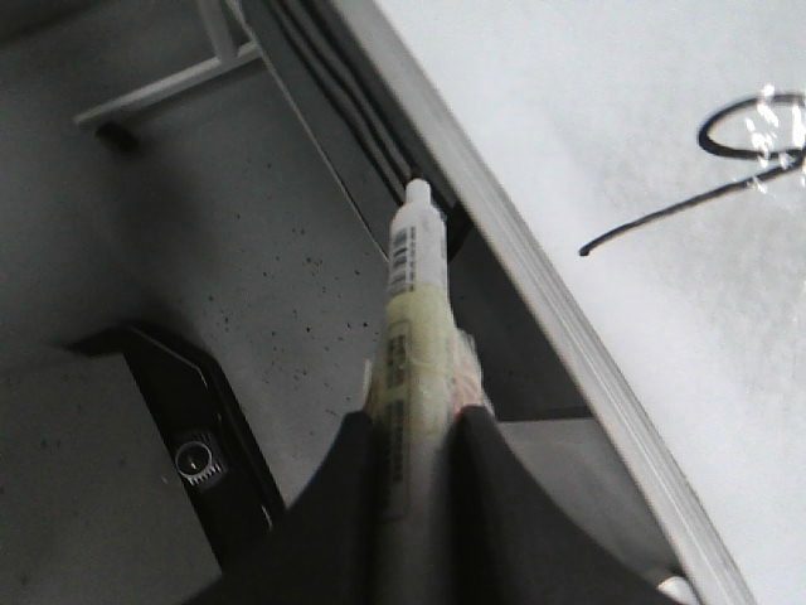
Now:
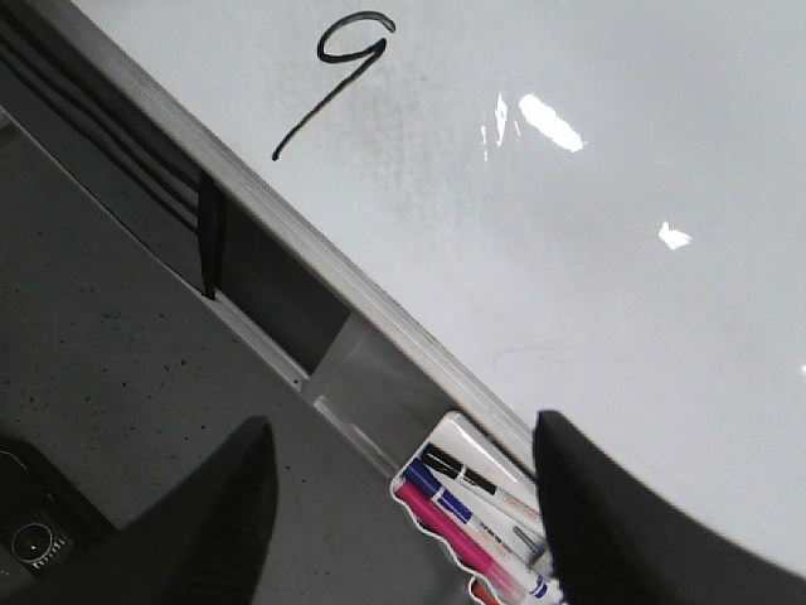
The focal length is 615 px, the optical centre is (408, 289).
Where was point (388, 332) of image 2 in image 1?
[669, 525]
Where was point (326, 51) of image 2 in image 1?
[714, 136]
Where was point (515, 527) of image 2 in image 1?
out of view
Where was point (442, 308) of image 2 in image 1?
[766, 531]
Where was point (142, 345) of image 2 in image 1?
[332, 297]
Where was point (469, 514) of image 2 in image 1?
out of view
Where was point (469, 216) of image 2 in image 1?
out of view
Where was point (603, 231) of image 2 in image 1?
out of view
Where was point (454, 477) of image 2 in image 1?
out of view
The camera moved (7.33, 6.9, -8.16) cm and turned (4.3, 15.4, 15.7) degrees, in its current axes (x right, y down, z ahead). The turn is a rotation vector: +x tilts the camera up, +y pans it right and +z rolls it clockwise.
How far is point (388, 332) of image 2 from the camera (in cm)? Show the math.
Match in image 1: (669, 525)
Lens distortion: small
With the camera's turn undone = (669, 525) rotated by (-4.3, -15.4, -15.7) degrees = (551, 502)
Shift in y = 502 - 332 = 170 px
Pixels from centre = 502 - 289 = 213 px
Depth = (focal length * move down - pixels from centre * move ahead) / shift = (615 * 6.9 - 213 * (-8.16)) / 170 = (4243.5 - (-1738.08)) / 170 = 5981.58 / 170 = 35.2 cm
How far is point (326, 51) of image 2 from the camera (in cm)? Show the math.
Match in image 1: (714, 136)
Lens distortion: small
With the camera's turn undone = (714, 136) rotated by (-4.3, -15.4, -15.7) degrees = (486, 146)
Shift in x = 486 - 326 = 160 px
Pixels from centre = 486 - 408 = 78 px
Depth = (focal length * move right - pixels from centre * move ahead) / shift = (615 * 7.33 - 78 * (-8.16)) / 160 = (4507.95 - (-636.48)) / 160 = 5144.43 / 160 = 32.2 cm
